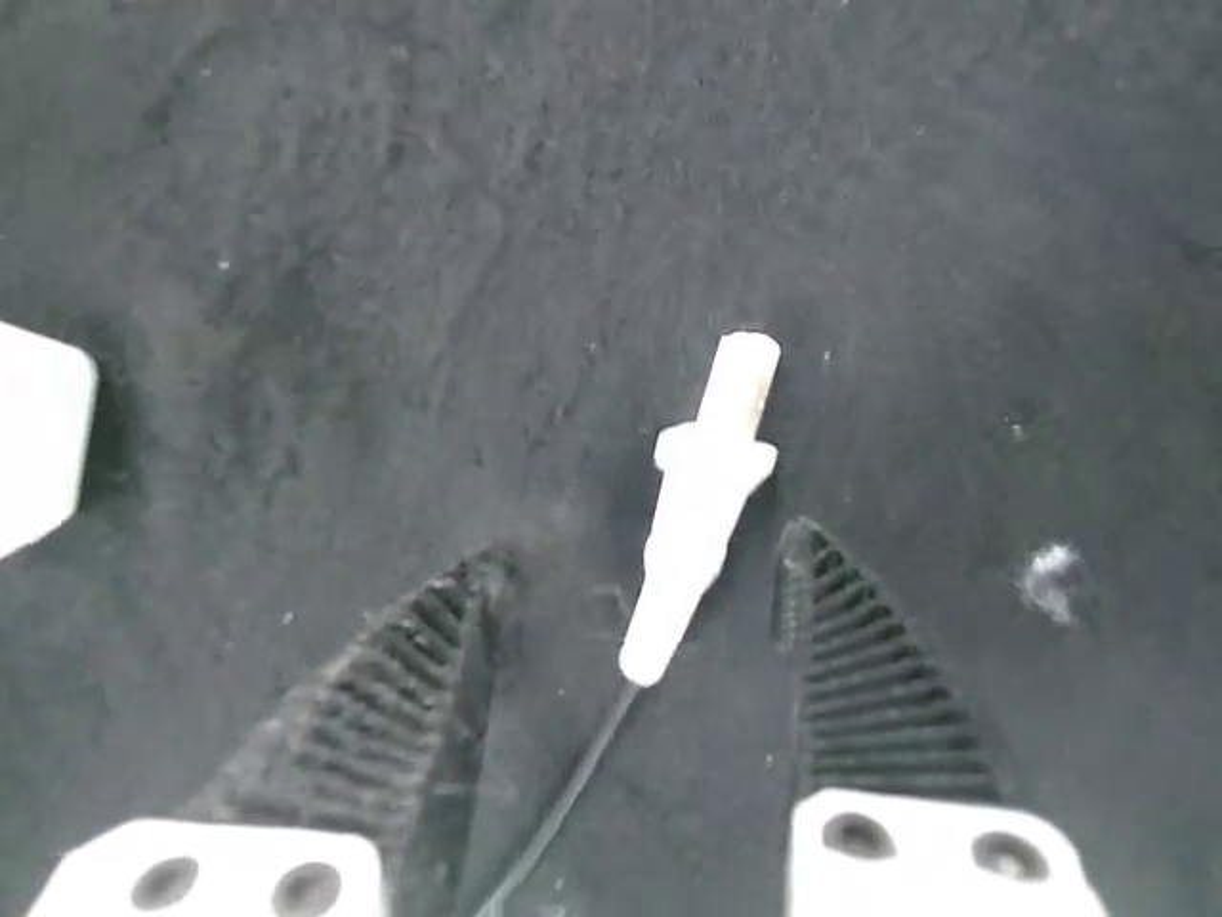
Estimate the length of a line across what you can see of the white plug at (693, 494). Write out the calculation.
True size ≈ 5.0 cm
Endpoints: (632, 613), (773, 340)
Size in pixels = sqrt((773 - 632)^2 + (613 - 340)^2) = 307 px
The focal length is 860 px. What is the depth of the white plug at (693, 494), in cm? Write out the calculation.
Distance = focal length * true size / size in pixels = 860 * 5.0 / 307 = 14.0 cm
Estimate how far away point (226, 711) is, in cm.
15.0
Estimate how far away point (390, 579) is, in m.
0.143
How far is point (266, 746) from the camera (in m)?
0.084
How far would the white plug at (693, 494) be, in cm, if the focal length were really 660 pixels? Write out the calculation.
Distance = focal length * true size / size in pixels = 660 * 5.0 / 307 = 10.7 cm
